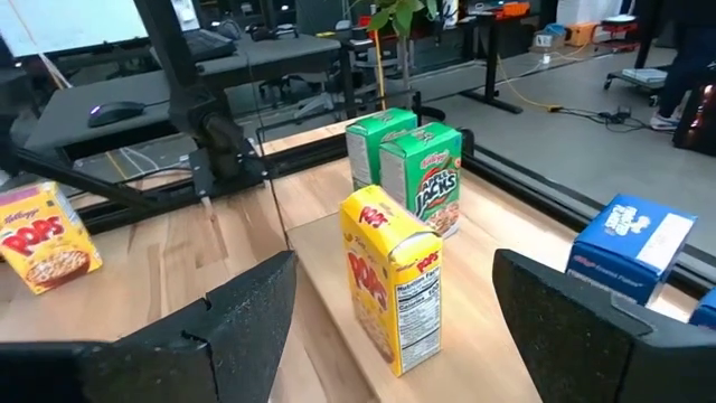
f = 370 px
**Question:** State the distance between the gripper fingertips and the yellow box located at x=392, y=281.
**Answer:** roughly 12 cm

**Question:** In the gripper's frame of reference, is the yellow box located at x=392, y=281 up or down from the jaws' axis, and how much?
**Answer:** 7 cm down

